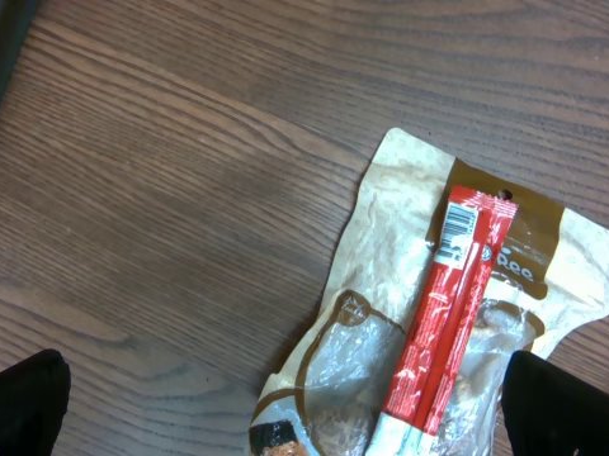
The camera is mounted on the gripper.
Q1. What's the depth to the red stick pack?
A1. Roughly 21.4 cm.

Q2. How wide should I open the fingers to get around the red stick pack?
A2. 2.8 cm

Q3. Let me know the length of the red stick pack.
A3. Looks like 12.5 cm.

